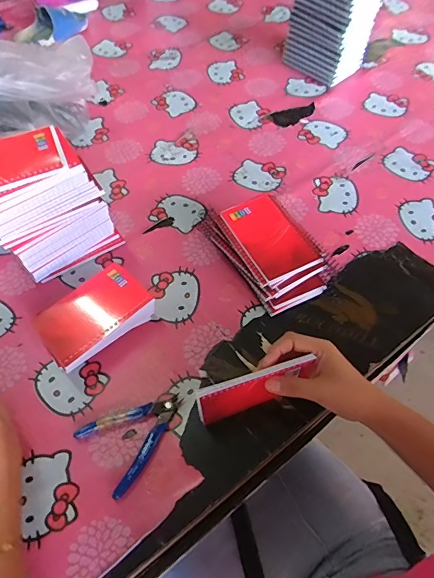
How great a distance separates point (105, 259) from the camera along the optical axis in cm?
62.0

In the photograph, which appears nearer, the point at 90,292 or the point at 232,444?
the point at 232,444

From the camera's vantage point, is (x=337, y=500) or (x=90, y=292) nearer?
(x=90, y=292)

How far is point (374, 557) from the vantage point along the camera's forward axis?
1.761ft

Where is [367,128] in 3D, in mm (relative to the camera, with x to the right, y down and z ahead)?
(288, -307, 794)

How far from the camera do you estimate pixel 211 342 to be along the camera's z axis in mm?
547

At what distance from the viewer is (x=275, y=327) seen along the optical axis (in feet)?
1.820

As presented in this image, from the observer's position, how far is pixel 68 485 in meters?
0.455

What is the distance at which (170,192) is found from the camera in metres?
0.700

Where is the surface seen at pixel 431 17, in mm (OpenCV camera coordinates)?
(547, -693, 1062)

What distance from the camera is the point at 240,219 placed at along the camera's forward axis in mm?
580

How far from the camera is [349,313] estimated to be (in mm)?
574

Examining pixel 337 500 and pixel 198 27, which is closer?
pixel 337 500

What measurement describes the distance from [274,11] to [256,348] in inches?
36.45

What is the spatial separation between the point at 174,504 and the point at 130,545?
0.188 ft

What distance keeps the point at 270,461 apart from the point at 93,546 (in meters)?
0.205

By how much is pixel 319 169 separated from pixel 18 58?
0.492 meters

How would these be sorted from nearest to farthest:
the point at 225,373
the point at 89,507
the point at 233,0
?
1. the point at 89,507
2. the point at 225,373
3. the point at 233,0

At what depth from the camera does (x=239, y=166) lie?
0.730m

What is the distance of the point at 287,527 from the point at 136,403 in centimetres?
28.6

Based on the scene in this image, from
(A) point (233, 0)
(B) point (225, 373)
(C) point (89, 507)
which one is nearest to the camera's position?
(C) point (89, 507)

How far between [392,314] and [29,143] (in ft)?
1.703

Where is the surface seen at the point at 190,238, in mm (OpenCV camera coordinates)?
(-40, -78, 642)
